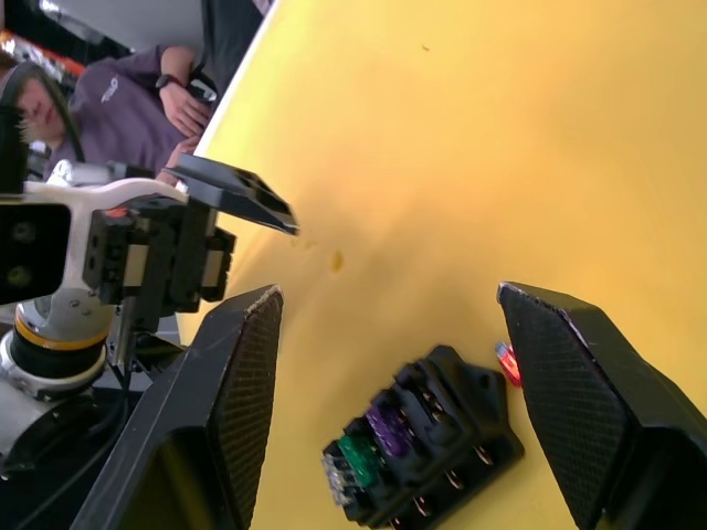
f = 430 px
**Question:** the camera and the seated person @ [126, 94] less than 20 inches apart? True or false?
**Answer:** false

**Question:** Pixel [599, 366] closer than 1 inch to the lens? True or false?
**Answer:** false

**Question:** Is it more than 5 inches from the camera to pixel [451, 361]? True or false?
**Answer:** true

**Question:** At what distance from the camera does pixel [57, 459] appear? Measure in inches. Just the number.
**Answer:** 13.0

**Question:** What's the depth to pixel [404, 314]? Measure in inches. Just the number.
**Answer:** 8.0

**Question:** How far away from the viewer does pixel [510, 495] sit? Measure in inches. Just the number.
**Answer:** 5.8

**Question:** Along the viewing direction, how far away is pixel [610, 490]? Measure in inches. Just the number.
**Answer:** 2.5

